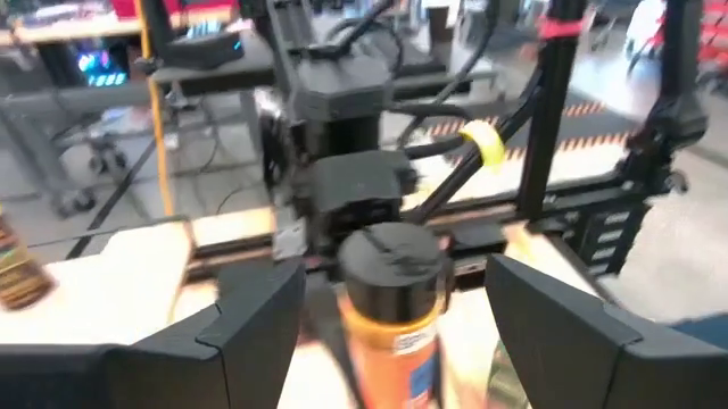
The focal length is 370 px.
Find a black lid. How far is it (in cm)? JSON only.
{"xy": [393, 260], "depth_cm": 15.6}
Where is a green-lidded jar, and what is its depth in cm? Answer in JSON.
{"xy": [26, 283], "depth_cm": 36.2}
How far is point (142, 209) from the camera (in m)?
2.25
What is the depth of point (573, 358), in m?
0.07
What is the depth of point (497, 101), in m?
3.14
